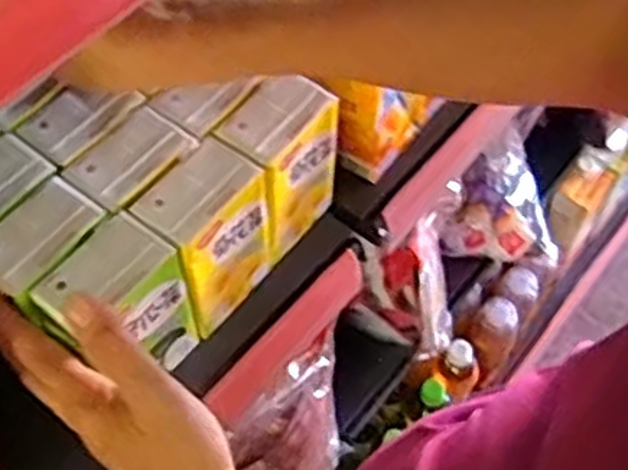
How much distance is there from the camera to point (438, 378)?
4.030ft

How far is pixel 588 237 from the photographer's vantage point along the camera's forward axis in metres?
1.43

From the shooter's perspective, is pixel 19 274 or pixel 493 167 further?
pixel 493 167

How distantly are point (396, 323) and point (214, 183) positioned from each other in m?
0.46

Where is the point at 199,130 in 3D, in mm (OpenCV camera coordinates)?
(-64, -59, 503)

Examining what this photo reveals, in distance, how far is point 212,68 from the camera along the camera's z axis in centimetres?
45.3

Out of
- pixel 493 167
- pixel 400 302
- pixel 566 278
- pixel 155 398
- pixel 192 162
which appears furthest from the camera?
pixel 566 278

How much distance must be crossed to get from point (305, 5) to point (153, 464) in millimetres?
229

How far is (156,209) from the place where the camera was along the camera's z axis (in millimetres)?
471

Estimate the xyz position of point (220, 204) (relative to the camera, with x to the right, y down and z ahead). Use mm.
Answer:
(-50, -17, 477)

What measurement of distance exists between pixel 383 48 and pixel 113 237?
0.551ft

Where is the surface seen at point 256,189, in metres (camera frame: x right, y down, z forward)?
(-0.032, -0.025, 0.495)

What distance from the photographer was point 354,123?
0.57 m

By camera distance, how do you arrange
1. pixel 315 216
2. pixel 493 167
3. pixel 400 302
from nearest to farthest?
pixel 315 216
pixel 400 302
pixel 493 167

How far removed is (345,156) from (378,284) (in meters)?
0.25

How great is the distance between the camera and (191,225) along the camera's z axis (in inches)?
18.50

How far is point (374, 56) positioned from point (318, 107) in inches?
3.11

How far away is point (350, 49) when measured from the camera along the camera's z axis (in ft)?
1.45

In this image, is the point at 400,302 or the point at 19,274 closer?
the point at 19,274

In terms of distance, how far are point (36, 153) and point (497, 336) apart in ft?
3.13

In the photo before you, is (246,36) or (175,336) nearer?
(246,36)

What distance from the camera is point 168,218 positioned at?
46.9 centimetres

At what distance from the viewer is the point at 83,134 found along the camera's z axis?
1.648ft
